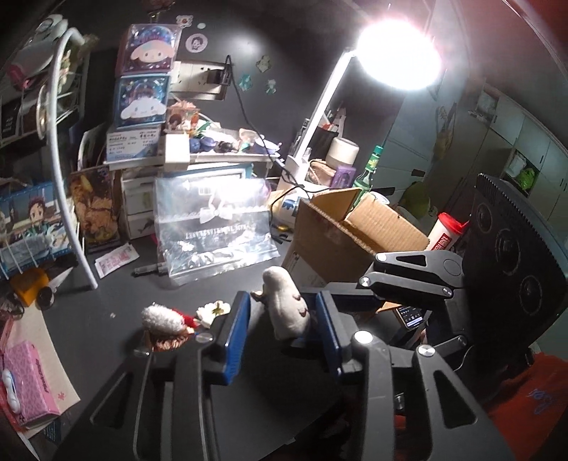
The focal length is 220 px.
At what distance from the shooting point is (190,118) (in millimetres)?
333

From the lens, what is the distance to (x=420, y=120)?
3.492 feet

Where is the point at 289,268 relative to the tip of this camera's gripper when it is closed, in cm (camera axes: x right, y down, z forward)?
(0.9, 0.8, 19.6)

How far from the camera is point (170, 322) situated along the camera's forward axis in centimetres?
21.4

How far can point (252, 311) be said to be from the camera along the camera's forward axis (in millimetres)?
324

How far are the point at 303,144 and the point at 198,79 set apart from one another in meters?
0.317

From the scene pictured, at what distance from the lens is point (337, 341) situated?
81mm

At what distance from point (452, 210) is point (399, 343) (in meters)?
2.576

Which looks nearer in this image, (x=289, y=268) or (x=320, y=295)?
(x=320, y=295)

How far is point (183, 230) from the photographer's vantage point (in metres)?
0.330

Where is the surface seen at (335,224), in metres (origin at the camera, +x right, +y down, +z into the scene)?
(0.056, -0.016, 0.228)

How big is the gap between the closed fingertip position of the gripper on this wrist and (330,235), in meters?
0.128

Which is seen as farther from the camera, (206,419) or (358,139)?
(358,139)

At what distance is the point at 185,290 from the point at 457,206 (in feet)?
9.377

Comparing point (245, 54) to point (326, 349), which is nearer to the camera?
point (326, 349)

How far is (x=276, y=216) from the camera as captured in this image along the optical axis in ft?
1.691

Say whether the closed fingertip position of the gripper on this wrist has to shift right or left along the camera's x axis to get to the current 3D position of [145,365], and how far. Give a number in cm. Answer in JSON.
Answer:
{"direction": "left", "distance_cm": 5.2}

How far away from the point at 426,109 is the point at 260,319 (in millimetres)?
1694

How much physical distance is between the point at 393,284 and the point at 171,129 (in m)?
0.413

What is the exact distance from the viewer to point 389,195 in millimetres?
1175

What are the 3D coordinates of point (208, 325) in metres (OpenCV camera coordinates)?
(-0.098, 0.112, 0.258)

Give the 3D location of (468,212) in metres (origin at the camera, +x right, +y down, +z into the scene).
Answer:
(2.223, -0.321, 1.891)

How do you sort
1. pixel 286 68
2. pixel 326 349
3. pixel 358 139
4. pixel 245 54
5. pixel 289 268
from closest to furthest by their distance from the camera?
1. pixel 326 349
2. pixel 289 268
3. pixel 245 54
4. pixel 286 68
5. pixel 358 139

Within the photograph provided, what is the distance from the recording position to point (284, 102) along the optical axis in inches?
21.63

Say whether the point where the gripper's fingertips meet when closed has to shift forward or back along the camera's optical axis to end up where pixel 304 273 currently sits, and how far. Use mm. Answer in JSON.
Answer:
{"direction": "forward", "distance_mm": 175}

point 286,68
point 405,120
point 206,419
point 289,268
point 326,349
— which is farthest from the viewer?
point 405,120
